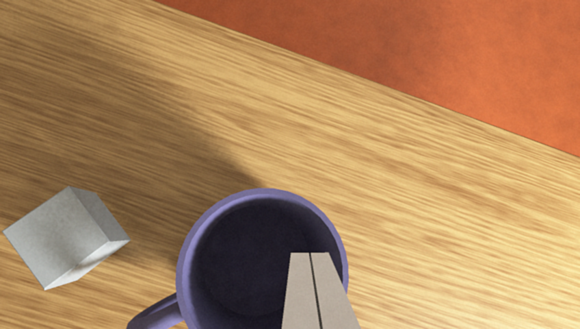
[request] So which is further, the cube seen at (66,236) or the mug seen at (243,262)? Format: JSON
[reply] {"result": "mug"}
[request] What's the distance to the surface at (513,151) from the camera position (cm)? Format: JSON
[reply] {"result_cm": 30.5}
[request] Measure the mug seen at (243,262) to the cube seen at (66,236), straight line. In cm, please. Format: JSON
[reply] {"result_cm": 11.2}
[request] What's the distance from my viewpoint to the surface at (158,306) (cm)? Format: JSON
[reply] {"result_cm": 21.1}
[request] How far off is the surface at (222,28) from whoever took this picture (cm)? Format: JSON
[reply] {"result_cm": 28.7}
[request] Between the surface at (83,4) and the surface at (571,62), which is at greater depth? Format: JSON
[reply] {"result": "surface at (571,62)"}
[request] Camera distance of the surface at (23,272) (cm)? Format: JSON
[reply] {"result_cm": 23.5}
